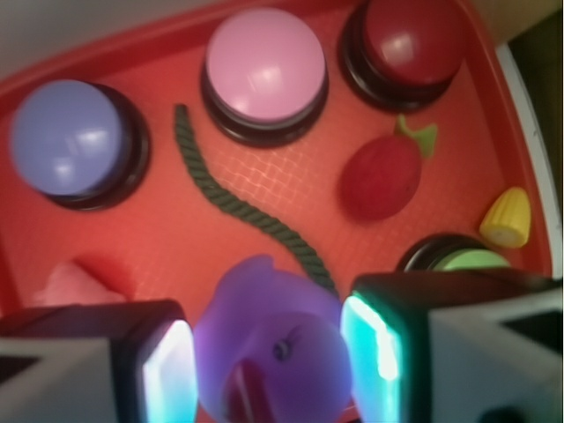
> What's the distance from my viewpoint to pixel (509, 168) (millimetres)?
210 mm, roughly.
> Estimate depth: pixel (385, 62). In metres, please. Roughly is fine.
The camera is 0.18 m from pixel (385, 62).
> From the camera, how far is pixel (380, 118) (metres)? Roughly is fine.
It's about 0.21 m away.
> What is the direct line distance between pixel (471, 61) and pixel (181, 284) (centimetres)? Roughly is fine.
That's roughly 27 cm.
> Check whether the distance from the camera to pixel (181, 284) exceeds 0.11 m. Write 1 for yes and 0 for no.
1
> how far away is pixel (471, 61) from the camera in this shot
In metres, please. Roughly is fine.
It's roughly 0.21 m from the lens.
